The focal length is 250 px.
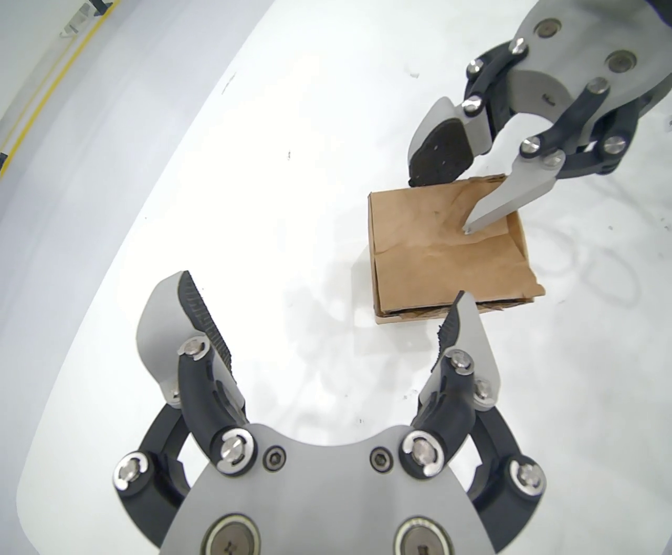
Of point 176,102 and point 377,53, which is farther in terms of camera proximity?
point 176,102

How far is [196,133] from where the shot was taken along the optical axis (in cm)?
29.8

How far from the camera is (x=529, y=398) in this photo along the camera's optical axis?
0.615ft

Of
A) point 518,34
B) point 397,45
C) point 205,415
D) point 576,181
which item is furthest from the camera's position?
point 397,45

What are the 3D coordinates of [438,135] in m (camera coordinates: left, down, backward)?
(-0.060, -0.079, -0.132)

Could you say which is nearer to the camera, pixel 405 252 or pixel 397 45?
pixel 405 252

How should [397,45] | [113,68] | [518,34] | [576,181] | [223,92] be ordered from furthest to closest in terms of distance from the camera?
[113,68], [223,92], [397,45], [576,181], [518,34]

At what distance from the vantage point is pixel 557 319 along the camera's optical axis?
0.634 feet

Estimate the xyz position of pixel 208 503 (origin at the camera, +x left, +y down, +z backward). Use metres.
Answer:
(0.025, 0.047, -0.051)

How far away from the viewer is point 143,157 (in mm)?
1224

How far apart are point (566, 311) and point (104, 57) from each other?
2622 mm

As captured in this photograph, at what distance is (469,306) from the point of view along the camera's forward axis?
103mm

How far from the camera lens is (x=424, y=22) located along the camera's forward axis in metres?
0.27

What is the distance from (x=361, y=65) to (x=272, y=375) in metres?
0.34

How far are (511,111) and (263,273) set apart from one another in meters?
0.22

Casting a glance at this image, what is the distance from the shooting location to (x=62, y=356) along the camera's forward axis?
3.519ft

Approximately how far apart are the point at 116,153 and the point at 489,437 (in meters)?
1.82

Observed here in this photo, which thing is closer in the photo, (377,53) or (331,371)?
(331,371)

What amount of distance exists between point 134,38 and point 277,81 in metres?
2.16

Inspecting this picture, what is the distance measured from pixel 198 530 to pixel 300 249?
21.5 cm

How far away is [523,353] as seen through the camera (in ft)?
0.64

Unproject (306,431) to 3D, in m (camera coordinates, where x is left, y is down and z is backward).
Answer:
(0.017, 0.127, -0.214)

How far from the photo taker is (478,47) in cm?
24.9
